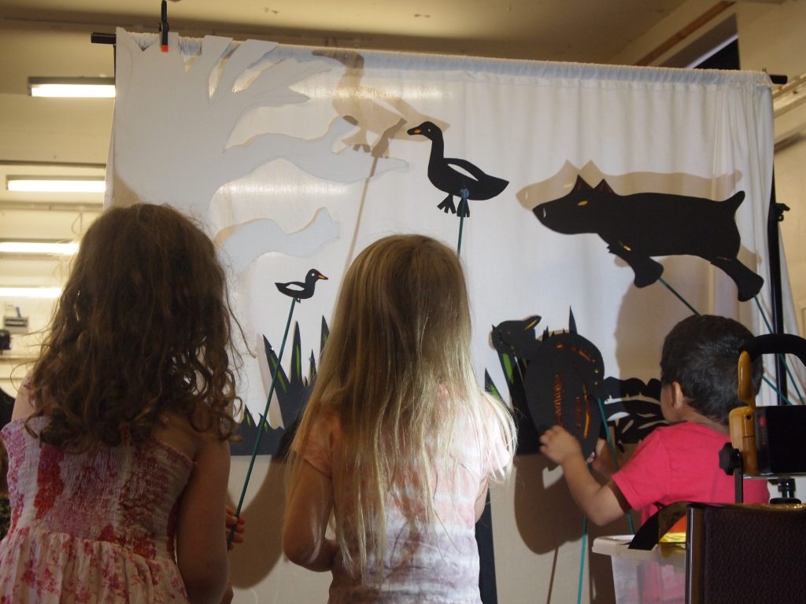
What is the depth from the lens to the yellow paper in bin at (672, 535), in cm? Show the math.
Opposite edges: (684, 515), (684, 549)
Physical size across the line of sight ≈ 5.5 cm
Apparent size = 549 − 515 = 34 px
Focal length ≈ 880 px
Distance from the camera = focal length × physical size ÷ apparent size = 880 × 5.5 ÷ 34 = 142.4 cm
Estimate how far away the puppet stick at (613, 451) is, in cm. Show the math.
Opposite edges: (600, 397), (631, 532)
Physical size across the line of sight ≈ 37.2 cm
Apparent size = √((631 − 600)² + (532 − 397)²) = 139 px
Distance from the camera = focal length × physical size ÷ apparent size = 880 × 37.2 ÷ 139 = 235.5 cm
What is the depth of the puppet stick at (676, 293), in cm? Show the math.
Opposite edges: (659, 278), (698, 315)
Physical size across the line of sight ≈ 15.0 cm
Apparent size = √((698 − 659)² + (315 − 278)²) = 54 px
Distance from the camera = focal length × physical size ÷ apparent size = 880 × 15.0 ÷ 54 = 244.4 cm
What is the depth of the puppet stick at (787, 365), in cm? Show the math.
Opposite edges: (753, 297), (805, 402)
Physical size across the line of sight ≈ 32.9 cm
Apparent size = √((805 − 753)² + (402 − 297)²) = 117 px
Distance from the camera = focal length × physical size ÷ apparent size = 880 × 32.9 ÷ 117 = 247.5 cm
